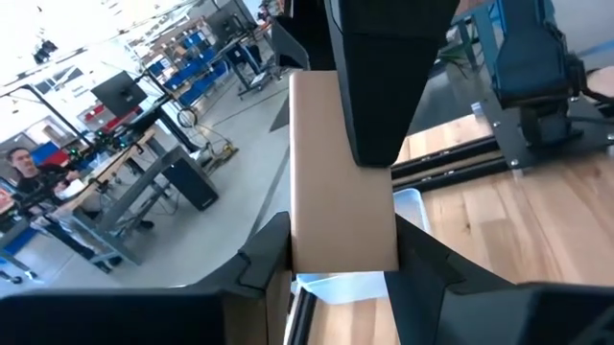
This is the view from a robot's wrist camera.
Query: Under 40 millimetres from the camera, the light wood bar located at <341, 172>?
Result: no
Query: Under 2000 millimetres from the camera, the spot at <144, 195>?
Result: no
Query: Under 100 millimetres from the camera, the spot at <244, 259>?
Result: yes
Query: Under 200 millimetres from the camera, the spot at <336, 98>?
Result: yes
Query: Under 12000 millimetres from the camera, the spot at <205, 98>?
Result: yes
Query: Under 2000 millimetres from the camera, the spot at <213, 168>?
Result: no
